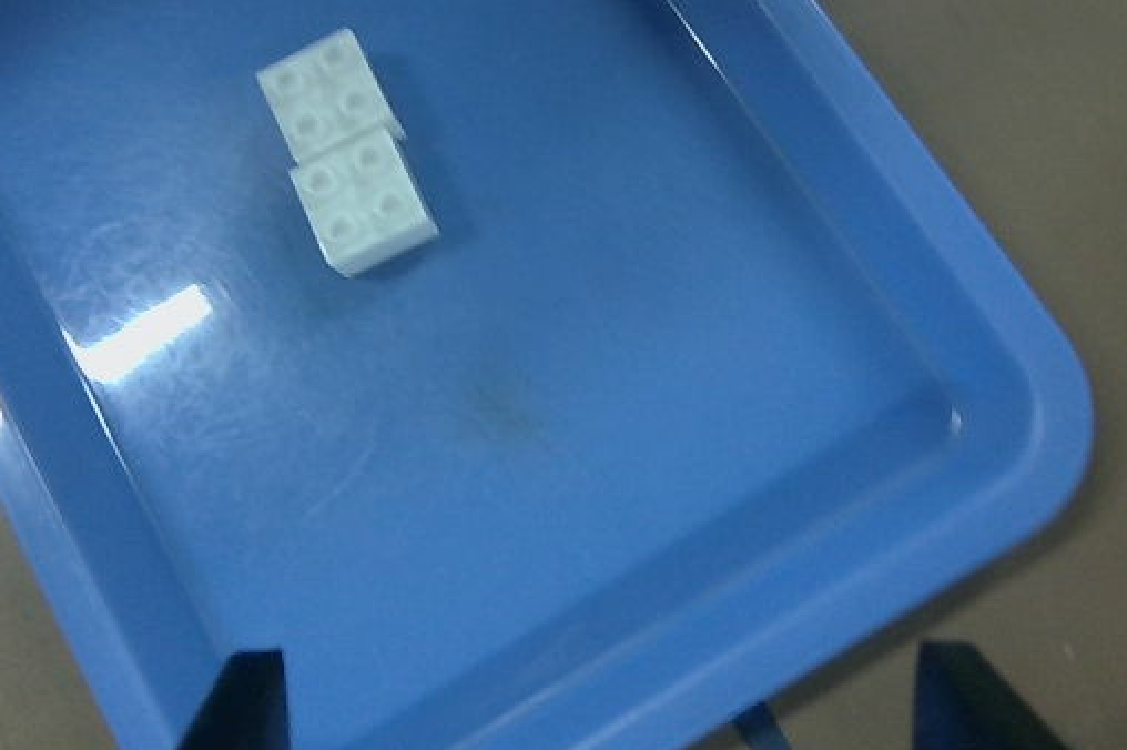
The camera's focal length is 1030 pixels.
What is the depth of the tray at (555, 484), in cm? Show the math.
Actual size ≈ 26.2 cm
Opposite edges: (2, 502), (817, 10)
Apparent size = sqrt((817 - 2)^2 + (502 - 10)^2) = 952 px
Distance = focal length * actual size / apparent size = 1030 * 26.2 / 952 = 28.3 cm
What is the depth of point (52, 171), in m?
0.336
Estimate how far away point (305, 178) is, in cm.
30.4
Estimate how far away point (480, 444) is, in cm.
30.3
